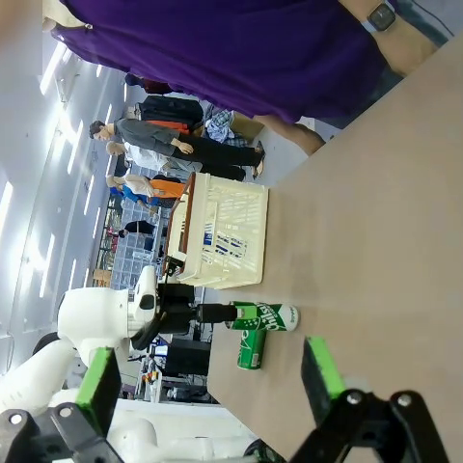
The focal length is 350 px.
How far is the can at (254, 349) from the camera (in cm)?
80.2
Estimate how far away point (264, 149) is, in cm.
326.9
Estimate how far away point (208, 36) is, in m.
0.470
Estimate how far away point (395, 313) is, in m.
0.373
